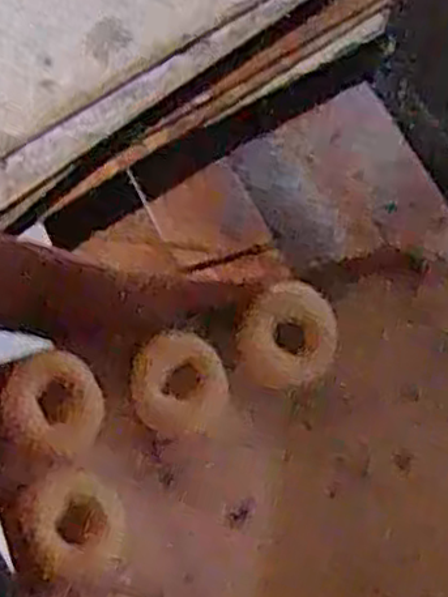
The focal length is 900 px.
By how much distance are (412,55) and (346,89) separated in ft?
0.288

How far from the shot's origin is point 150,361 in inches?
23.67

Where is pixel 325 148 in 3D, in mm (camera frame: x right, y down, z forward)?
(127, -186, 1157)

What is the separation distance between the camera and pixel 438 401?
2.025 ft

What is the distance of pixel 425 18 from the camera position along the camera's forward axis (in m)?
1.077

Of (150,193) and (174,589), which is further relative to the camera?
(150,193)

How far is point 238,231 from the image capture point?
1125mm

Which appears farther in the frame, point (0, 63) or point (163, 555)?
point (0, 63)

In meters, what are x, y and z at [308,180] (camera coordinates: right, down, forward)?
(0.104, -0.143, 1.133)

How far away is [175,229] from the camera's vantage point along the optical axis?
1.131m

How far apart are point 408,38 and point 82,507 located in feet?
2.428

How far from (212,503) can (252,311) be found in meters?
0.131

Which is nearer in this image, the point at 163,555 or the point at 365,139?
the point at 163,555

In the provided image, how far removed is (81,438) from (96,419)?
0.015 metres

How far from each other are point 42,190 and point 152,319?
1.601 ft

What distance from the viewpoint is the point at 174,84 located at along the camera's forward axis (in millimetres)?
1085

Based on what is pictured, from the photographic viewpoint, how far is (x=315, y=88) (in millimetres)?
1144

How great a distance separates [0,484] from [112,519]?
77mm

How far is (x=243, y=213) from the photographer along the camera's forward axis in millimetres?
1127

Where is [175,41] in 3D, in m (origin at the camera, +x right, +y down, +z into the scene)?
(-0.058, -0.302, 1.102)

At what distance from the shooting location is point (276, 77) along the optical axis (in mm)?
1122
